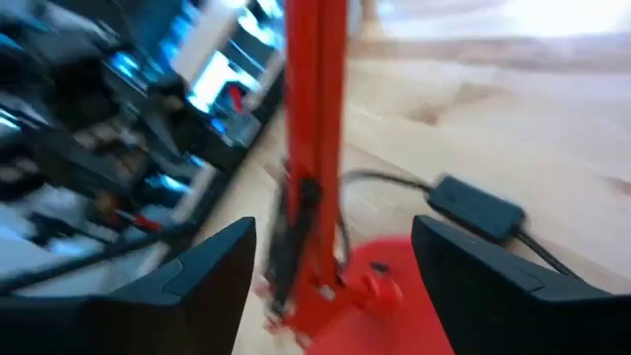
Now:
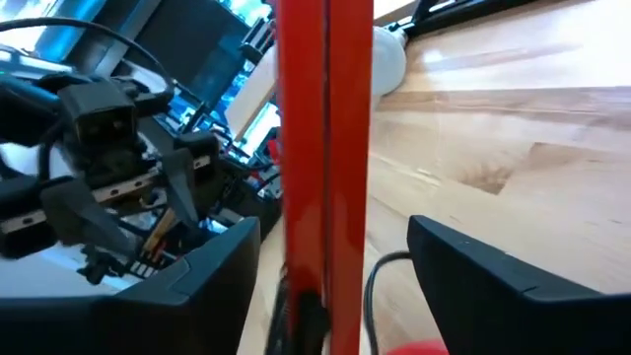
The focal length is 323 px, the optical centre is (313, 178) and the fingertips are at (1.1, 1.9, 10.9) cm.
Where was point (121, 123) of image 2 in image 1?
[89, 71]
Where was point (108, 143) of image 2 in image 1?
[81, 90]
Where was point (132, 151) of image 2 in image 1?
[105, 97]
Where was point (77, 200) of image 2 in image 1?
[63, 144]
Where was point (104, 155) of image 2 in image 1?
[79, 101]
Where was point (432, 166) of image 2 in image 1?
[382, 105]
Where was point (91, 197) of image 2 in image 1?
[73, 141]
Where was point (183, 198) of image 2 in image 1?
[165, 139]
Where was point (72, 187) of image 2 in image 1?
[57, 130]
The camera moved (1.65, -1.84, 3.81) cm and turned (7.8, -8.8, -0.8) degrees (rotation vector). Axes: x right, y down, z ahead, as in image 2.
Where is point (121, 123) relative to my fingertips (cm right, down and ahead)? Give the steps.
Same point in image 1: (89, 71)
Lens distortion: small
With the camera's turn undone = (89, 71) rotated by (-7.8, 8.8, 0.8) degrees = (163, 122)
Parallax in x = 163 - 121 = 42 px
Pixels from centre = 163 - 313 = -150 px
Depth = (focal length * move right - pixels from centre * move ahead) / parallax = (323 * 1.65 - (-150) * 3.81) / 42 = (532.95 - (-571.5)) / 42 = 1104.45 / 42 = 26.3 cm
Right of the camera: about -15.9 cm
Down from the camera: about -4.5 cm
Offset = (right, down, depth) - fingertips = (-15.9, -4.5, 26.3) - (1.1, 1.9, 10.9) = (-17.0, -6.4, 15.4) cm
Is that point where the fingertips would close? no
